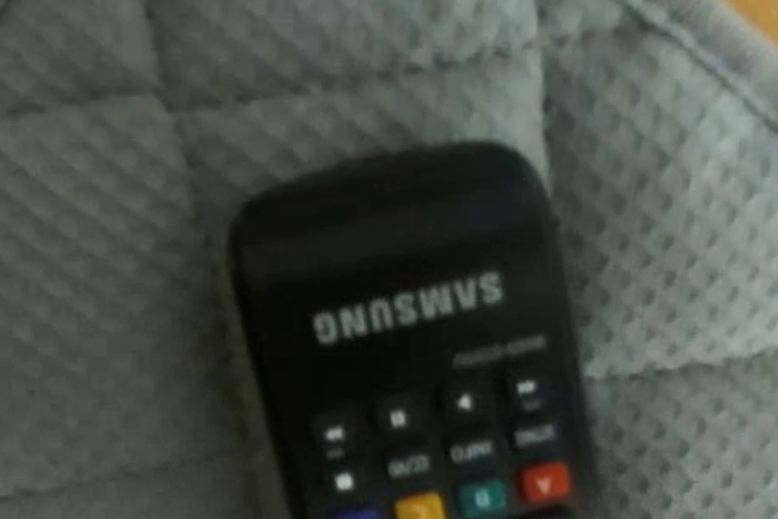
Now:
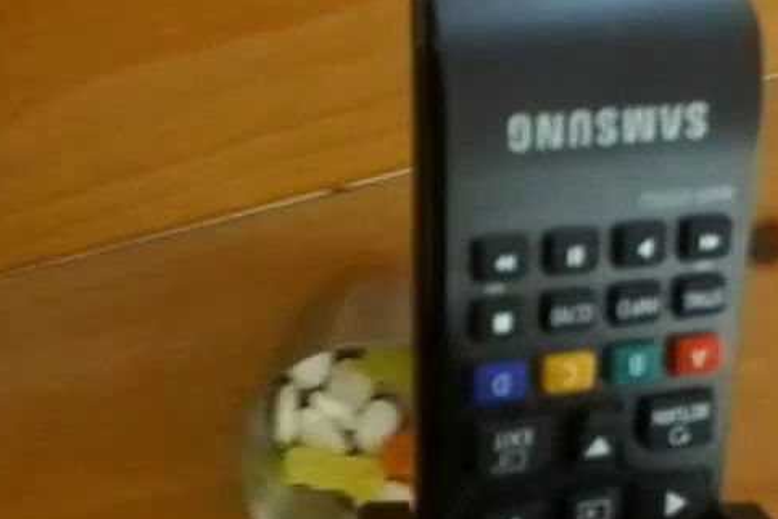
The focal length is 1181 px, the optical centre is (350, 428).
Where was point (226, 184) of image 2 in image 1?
out of view
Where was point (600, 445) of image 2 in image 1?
moved
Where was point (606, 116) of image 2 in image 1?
out of view
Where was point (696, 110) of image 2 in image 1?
out of view
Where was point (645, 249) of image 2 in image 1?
out of view
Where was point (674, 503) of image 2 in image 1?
moved
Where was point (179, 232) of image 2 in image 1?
out of view
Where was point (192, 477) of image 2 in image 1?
out of view
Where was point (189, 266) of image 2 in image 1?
out of view
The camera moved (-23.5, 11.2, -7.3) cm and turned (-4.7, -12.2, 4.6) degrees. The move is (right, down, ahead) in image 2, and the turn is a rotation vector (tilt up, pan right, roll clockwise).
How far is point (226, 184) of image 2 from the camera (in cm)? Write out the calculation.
In image 1: out of view, so can't triangulate
Estimated depth ≈ 32.6 cm
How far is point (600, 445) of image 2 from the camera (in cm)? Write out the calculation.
In image 1: it moved, so can't triangulate
Estimated depth ≈ 15.3 cm
